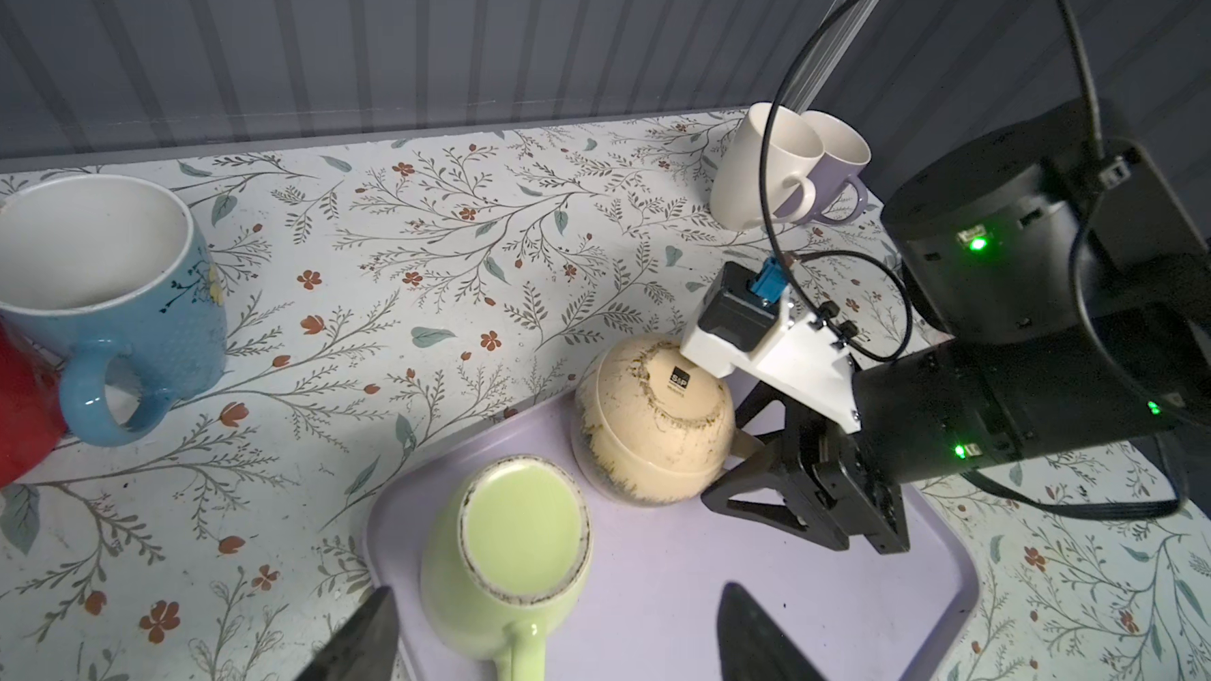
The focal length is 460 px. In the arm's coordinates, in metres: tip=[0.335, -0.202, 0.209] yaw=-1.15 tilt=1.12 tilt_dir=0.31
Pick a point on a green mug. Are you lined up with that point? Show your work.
Green mug: at (510, 555)
Going straight down, the gripper lands at: (474, 676)
Gap right in the image ≈ 0.003 m
Gap up in the image ≈ 0.033 m
Image right, in the arm's axes = (cos(yaw), sin(yaw)) = (cos(-1.15), sin(-1.15)) = (0.408, -0.913)
Image up, in the arm's axes = (-sin(yaw), cos(yaw)) = (0.913, 0.408)
Move = gap right · image right + gap up · image up = 0.003 · (0.408, -0.913) + 0.033 · (0.913, 0.408) = (0.031, 0.011) m
New position = tip + move = (0.335, -0.202) + (0.031, 0.011) = (0.366, -0.191) m
Length of the move = √(0.031² + 0.011²) = 0.033 m
Lined up (within 0.02 m)? 0.033 ≥ 0.02, so no
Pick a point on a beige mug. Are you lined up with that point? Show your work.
Beige mug: at (645, 427)
Going straight down, the gripper lands at: (474, 676)
Gap right in the image ≈ 0.077 m
Gap up in the image ≈ 0.103 m
Image right, in the arm's axes = (cos(yaw), sin(yaw)) = (cos(-1.15), sin(-1.15)) = (0.408, -0.913)
Image up, in the arm's axes = (-sin(yaw), cos(yaw)) = (0.913, 0.408)
Move = gap right · image right + gap up · image up = 0.077 · (0.408, -0.913) + 0.103 · (0.913, 0.408) = (0.125, -0.028) m
New position = tip + move = (0.335, -0.202) + (0.125, -0.028) = (0.460, -0.230) m
Length of the move = √(0.125² + (-0.028)²) = 0.128 m
Lined up (within 0.02 m)? 0.128 ≥ 0.02, so no
